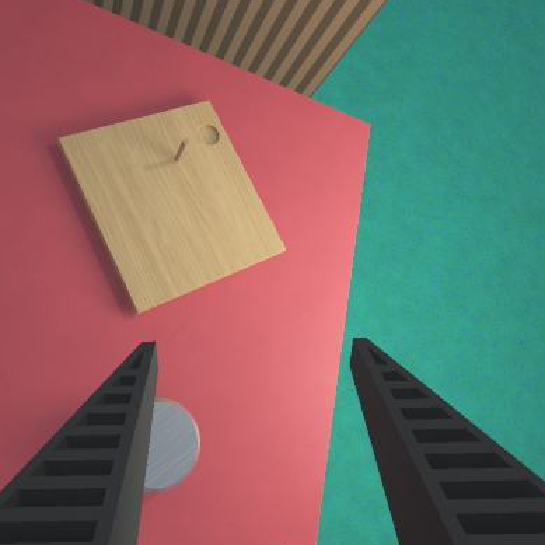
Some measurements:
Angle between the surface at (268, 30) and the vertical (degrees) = 0
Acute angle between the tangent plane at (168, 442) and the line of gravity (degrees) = 90
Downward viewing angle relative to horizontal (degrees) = 60
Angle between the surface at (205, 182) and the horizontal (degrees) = 0
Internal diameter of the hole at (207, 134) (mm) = 30
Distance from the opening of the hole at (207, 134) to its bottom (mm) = 5
